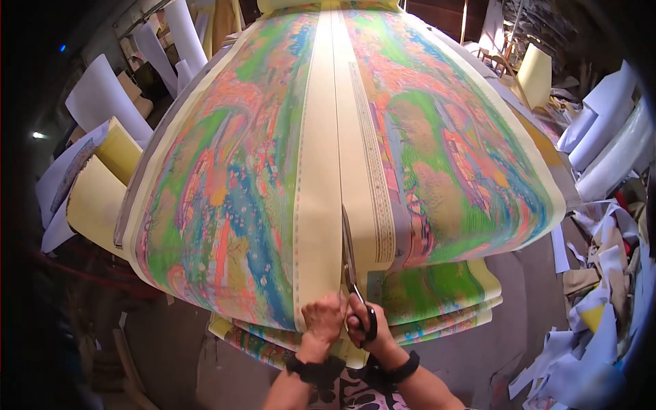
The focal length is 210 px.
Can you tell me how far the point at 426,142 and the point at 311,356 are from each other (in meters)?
0.550

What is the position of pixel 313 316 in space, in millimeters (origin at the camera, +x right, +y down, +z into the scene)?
(-49, 171, 307)

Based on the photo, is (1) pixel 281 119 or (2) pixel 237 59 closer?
(1) pixel 281 119

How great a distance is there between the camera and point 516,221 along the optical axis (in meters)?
0.408

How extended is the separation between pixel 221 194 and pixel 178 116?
586 mm

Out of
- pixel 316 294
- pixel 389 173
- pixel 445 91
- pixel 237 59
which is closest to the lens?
pixel 316 294

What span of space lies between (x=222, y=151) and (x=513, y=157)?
2.975 ft

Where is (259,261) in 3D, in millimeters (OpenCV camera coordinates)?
(-167, 103, 387)

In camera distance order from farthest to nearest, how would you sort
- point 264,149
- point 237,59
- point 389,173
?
point 237,59 → point 264,149 → point 389,173

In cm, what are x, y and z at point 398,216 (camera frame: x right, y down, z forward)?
(10.9, 1.3, 41.4)

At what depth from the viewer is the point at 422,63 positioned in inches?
30.39

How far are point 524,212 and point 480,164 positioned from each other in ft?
0.602

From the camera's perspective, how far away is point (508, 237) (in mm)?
422

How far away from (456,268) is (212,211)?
1.045 metres

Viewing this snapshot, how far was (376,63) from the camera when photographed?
2.482 ft

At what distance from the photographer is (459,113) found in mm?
592

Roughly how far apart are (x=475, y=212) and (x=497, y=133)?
1.273 ft

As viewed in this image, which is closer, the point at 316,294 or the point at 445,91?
the point at 316,294

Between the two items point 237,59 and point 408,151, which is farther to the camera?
point 237,59

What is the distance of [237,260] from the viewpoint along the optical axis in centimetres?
38.6

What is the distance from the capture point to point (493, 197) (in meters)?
0.423

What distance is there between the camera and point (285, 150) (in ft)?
1.681

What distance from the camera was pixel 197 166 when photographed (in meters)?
0.516
